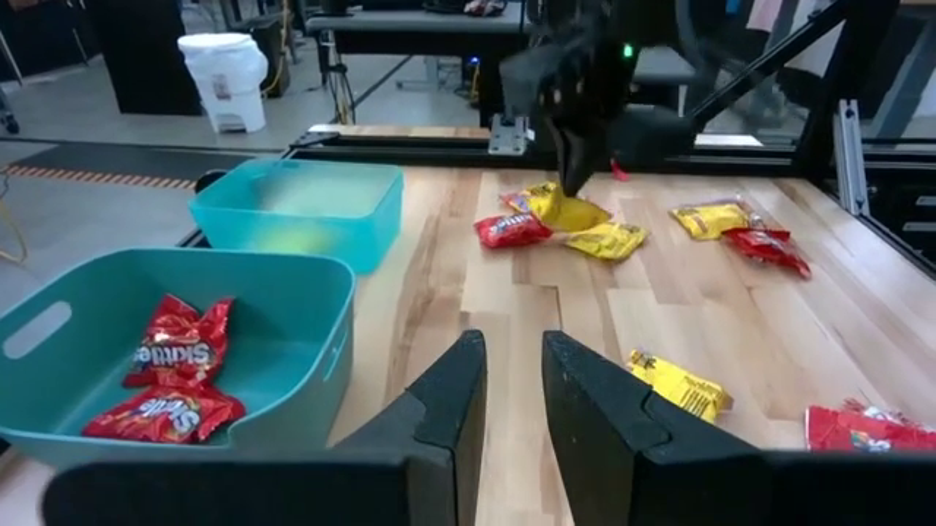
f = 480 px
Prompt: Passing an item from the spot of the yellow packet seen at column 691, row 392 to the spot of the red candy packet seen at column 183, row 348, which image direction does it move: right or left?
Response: left

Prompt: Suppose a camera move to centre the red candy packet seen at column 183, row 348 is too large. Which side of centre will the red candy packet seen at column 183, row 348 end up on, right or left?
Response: right

